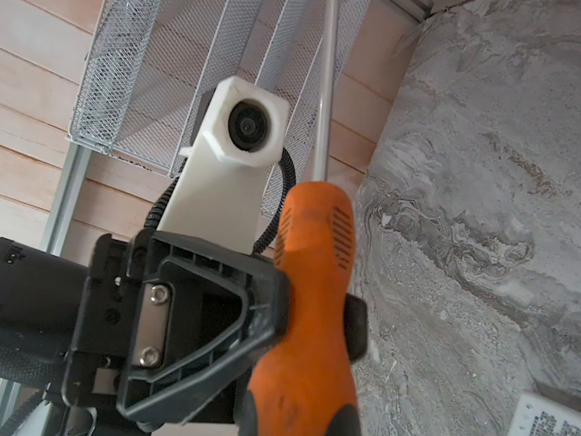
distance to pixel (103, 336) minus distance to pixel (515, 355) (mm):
-209
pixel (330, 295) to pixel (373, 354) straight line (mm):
449
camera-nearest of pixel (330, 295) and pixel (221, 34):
pixel (330, 295)
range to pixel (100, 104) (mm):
468
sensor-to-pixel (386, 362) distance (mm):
484
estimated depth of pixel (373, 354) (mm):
508
